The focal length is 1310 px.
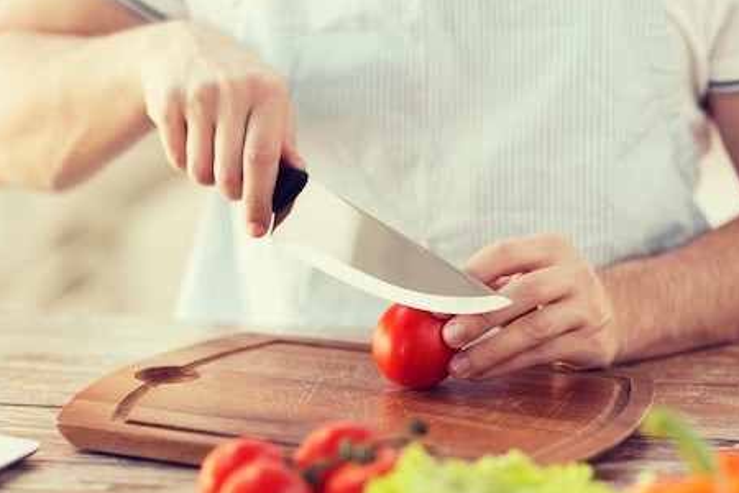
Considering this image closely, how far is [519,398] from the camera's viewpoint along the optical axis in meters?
1.34

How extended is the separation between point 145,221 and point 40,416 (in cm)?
289

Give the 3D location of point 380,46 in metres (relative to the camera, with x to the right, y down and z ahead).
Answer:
(0.01, -0.26, 1.72)

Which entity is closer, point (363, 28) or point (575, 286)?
point (575, 286)

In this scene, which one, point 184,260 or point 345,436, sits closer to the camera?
point 345,436

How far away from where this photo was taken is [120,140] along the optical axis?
5.74 ft

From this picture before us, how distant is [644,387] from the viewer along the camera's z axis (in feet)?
4.49

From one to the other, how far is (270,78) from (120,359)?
40 centimetres

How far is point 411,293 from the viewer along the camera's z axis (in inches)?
53.4

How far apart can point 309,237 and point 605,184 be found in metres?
0.47

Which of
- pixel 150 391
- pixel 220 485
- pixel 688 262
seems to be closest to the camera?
pixel 220 485

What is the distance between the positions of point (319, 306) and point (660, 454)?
71 cm

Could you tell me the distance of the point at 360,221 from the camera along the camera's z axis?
1.38 metres

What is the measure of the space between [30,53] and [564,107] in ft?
2.44

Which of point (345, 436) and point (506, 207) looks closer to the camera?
point (345, 436)

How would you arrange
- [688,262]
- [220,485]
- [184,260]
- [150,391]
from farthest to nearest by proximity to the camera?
1. [184,260]
2. [688,262]
3. [150,391]
4. [220,485]

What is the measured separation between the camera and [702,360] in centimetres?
155

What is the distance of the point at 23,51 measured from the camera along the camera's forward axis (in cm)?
185

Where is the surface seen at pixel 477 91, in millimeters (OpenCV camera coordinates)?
(140, -202, 1709)

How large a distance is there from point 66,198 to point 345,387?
2.51 meters

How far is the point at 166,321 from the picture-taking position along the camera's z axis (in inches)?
68.8

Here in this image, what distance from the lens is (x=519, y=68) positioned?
1.70 metres

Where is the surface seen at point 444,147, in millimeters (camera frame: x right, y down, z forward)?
(98, -130, 1719)
